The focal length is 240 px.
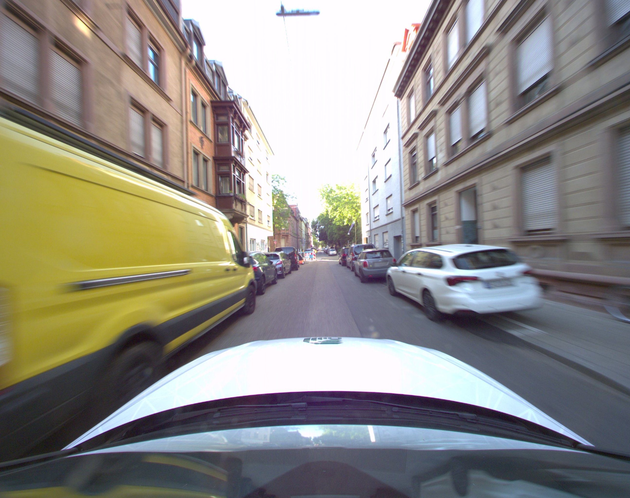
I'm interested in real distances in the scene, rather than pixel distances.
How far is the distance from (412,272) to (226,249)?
14.0ft

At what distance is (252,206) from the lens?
23.2m

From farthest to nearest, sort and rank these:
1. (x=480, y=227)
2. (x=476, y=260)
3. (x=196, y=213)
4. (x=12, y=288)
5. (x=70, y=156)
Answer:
1. (x=480, y=227)
2. (x=476, y=260)
3. (x=196, y=213)
4. (x=70, y=156)
5. (x=12, y=288)

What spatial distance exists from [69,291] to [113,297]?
37 cm

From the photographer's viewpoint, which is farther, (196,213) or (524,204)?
(524,204)

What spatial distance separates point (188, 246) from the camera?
10.7ft

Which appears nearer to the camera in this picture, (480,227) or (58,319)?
(58,319)

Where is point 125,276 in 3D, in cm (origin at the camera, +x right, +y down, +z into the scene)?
(-176, 26, 214)

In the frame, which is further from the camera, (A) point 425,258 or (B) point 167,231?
(A) point 425,258

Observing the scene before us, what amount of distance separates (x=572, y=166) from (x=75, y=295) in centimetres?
840

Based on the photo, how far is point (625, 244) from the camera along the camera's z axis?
4.35 metres

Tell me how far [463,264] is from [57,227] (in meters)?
5.25

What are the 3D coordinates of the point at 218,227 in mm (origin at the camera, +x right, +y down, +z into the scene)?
(-1868, -359, 4342)

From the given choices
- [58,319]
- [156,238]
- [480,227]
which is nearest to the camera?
[58,319]

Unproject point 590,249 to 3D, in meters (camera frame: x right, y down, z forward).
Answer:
(5.64, 0.05, 4.91)

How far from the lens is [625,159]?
442 cm

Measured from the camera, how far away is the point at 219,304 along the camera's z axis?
4.02m

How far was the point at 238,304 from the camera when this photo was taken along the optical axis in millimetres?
5118

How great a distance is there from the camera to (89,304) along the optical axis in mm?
1822

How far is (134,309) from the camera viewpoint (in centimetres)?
220

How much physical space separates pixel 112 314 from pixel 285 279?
10.3 metres

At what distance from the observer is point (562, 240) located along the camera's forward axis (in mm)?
5469

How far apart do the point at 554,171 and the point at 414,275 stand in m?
4.09
